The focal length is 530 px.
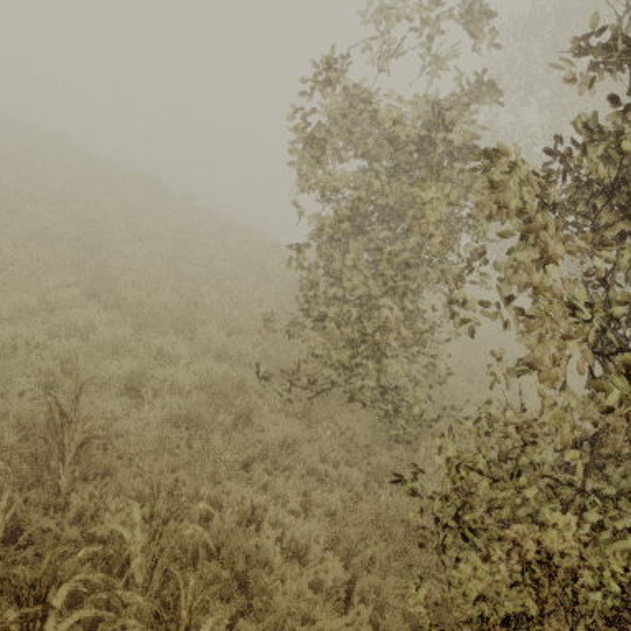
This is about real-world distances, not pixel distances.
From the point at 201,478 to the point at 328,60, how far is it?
4.92m

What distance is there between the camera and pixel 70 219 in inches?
563

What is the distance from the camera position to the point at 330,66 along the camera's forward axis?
542cm

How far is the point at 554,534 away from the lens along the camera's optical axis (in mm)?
2095

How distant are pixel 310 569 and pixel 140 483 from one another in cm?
209

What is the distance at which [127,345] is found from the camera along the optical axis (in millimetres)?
9009

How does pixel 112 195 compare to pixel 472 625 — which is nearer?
pixel 472 625

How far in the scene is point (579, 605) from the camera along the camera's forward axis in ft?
6.97

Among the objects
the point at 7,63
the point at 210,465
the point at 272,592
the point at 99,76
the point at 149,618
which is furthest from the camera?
the point at 99,76

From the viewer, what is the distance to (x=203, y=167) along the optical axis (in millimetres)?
32869

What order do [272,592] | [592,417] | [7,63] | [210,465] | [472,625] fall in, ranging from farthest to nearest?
[7,63], [210,465], [272,592], [592,417], [472,625]

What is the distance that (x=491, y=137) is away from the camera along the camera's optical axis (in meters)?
17.8

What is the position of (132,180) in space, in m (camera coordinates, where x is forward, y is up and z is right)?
(20.11, 4.85, -6.47)

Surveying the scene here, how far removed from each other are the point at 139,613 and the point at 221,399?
3.47 m

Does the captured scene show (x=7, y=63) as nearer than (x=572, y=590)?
No

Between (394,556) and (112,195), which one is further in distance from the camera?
(112,195)

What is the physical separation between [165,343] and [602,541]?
7.54 m

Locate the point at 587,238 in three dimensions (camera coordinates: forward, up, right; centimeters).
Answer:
(320, 49, 174)

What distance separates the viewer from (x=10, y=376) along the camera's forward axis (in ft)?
22.6

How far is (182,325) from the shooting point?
1021cm

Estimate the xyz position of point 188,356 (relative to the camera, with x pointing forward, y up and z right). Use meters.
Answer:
(8.46, -0.66, -1.92)

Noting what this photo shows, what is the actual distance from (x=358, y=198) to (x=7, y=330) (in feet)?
17.2
